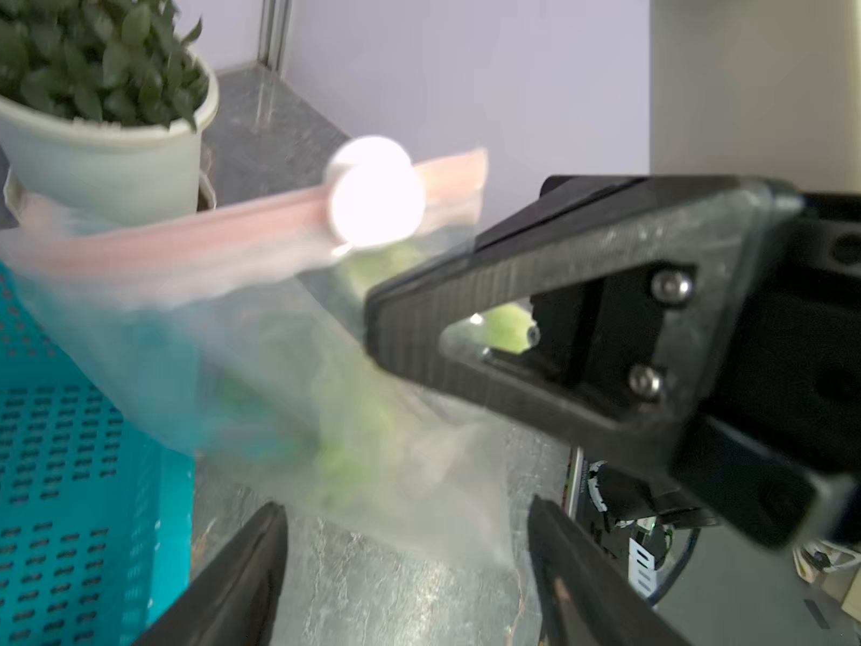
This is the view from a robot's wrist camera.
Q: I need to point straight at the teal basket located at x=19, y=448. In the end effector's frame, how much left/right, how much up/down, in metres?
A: 0.268 metres left and 0.103 metres down
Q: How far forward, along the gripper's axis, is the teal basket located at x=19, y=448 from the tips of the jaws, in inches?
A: 4.9 inches
